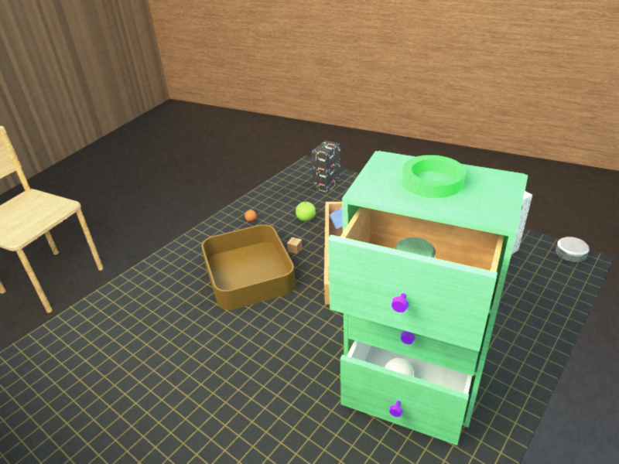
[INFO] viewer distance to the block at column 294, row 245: 1.55 m.
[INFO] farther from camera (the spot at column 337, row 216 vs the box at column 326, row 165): The box at column 326, row 165.
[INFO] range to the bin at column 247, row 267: 1.52 m.
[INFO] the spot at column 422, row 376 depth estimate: 1.16 m.
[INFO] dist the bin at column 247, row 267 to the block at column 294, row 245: 0.16 m.
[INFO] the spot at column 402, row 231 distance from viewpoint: 0.95 m.
